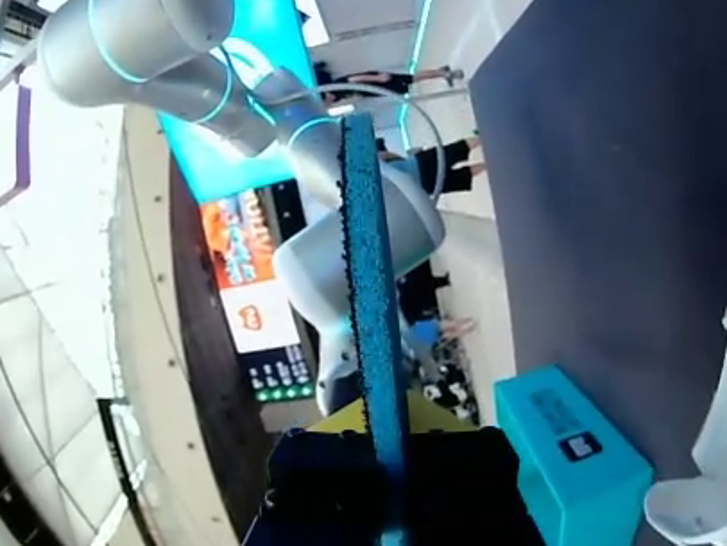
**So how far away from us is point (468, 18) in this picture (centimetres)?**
256.4 centimetres or so.

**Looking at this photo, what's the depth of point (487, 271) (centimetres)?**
It's roughly 419.4 centimetres from the lens.

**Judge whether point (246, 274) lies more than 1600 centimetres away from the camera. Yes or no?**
no

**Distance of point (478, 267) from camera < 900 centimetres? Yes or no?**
yes

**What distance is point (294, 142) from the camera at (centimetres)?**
51.7 centimetres from the camera.

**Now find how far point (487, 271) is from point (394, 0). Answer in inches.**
Roughly 130.3 inches in a straight line.

